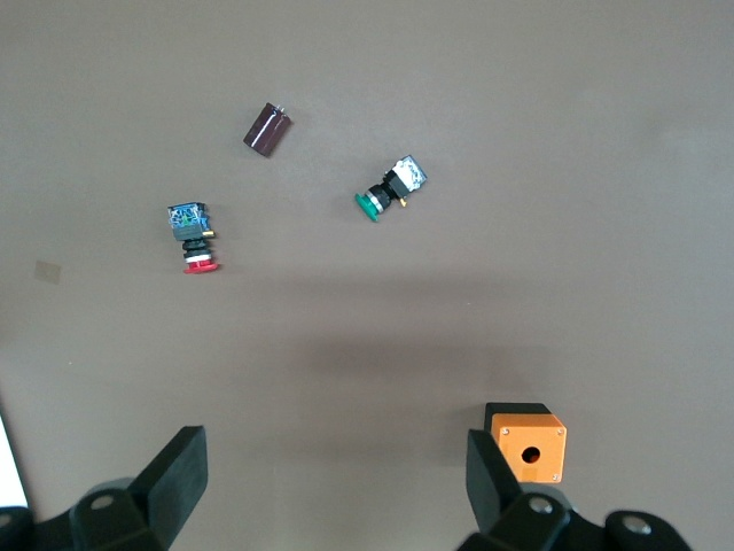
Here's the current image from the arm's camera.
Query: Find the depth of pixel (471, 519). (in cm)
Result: Looks like 59.3 centimetres.
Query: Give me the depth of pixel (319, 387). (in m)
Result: 0.559 metres, roughly.
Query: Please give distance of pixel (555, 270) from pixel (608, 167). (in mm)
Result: Roughly 134 millimetres.
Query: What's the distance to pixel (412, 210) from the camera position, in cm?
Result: About 52.2 centimetres from the camera.
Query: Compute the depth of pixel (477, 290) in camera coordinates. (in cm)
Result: 53.9 centimetres from the camera.
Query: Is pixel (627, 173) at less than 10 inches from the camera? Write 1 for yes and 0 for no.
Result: 0
